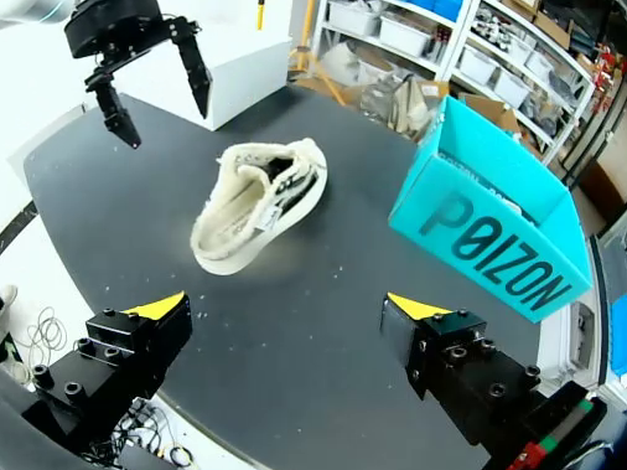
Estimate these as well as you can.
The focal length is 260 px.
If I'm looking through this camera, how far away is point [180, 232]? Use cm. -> 33.8 centimeters
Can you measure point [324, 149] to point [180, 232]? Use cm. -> 31.4 centimeters
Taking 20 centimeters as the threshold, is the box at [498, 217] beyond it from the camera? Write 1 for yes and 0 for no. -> 1
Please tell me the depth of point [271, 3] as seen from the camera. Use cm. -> 153.7 centimeters
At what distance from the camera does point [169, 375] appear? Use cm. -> 23.8 centimeters
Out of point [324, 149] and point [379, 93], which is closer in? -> Point [324, 149]
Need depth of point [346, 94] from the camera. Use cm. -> 202.5 centimeters
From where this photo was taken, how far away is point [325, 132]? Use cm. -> 53.4 centimeters
